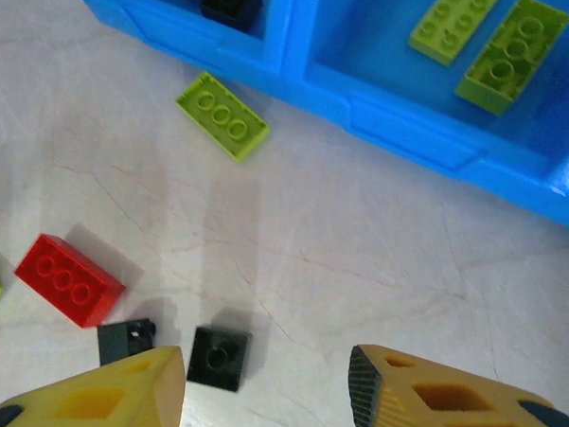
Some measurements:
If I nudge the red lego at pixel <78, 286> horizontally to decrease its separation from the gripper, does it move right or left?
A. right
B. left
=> A
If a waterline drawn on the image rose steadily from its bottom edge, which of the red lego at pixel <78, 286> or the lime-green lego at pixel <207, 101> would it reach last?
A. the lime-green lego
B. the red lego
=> A
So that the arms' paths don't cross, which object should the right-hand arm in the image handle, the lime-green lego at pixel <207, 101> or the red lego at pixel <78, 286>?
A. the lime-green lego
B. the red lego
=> A
